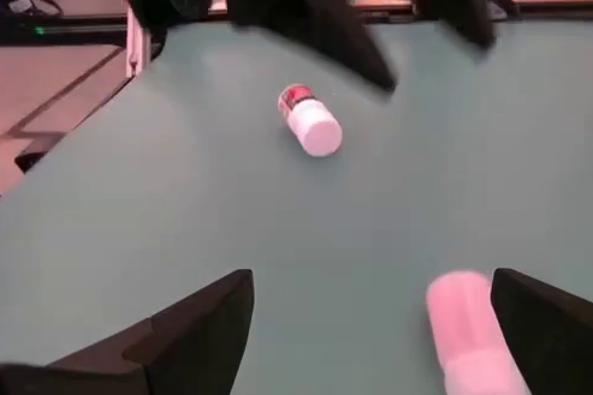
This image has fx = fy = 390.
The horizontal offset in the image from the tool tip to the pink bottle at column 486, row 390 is 5.0 centimeters right.
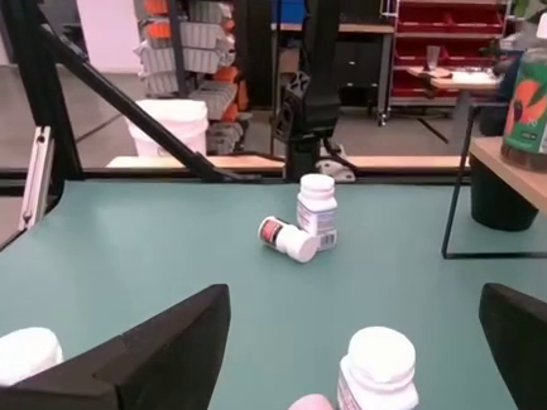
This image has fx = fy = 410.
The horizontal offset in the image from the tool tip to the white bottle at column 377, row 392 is 2.5 centimeters right.
